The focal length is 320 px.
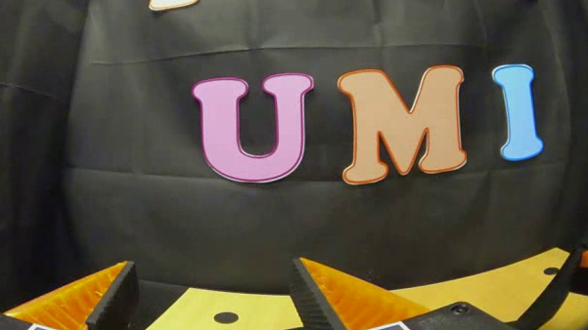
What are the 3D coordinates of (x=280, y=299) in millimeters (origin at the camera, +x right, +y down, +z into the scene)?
(-13, 367, 682)

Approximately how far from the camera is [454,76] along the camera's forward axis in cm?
67.9

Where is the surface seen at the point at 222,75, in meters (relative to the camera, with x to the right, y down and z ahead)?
(-0.178, -0.259, 0.743)

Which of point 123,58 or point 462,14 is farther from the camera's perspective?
point 123,58

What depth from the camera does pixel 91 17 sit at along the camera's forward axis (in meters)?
0.79

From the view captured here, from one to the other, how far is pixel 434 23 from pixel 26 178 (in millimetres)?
1153

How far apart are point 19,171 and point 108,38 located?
56.6 centimetres

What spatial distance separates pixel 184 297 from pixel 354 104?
653 mm

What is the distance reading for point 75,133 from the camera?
77.1cm

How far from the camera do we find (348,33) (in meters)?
0.71

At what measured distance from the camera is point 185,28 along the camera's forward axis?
29.78 inches

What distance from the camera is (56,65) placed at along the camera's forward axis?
0.66 meters

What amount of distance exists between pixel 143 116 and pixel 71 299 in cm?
77.5

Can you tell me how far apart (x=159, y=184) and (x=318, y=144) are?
0.42 m

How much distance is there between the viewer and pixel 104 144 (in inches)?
30.10

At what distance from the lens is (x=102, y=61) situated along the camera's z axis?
0.78 metres

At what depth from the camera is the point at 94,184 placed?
0.76 metres

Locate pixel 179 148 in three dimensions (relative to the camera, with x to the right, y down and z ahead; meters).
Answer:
(-0.290, -0.042, 0.748)

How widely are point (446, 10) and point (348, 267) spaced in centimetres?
78.6
